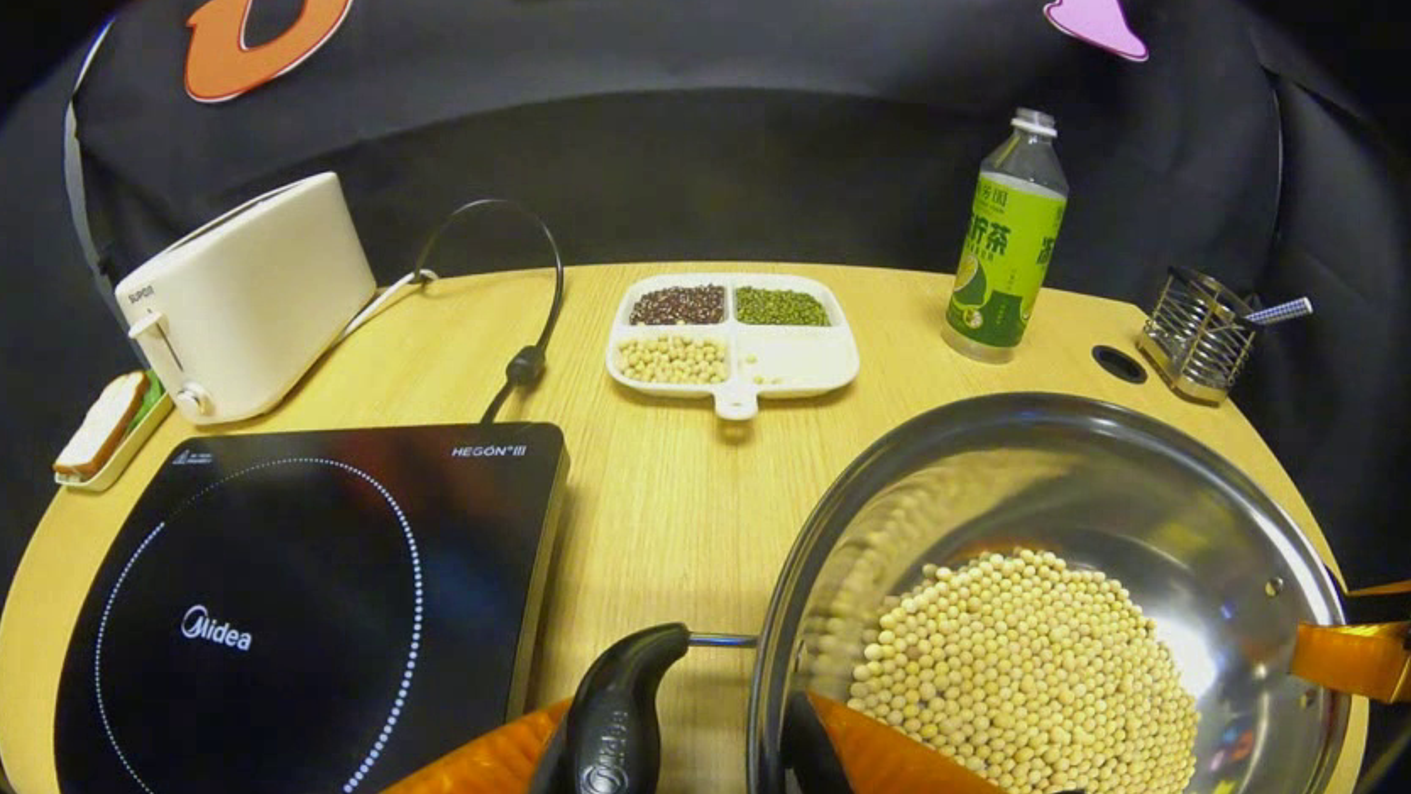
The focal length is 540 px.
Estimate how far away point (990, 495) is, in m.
0.197
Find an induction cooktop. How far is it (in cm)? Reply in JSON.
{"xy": [308, 618], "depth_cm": 14.5}
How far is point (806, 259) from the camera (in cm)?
51.2
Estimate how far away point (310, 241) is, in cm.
30.0
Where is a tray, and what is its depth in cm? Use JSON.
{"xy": [789, 361], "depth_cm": 30.9}
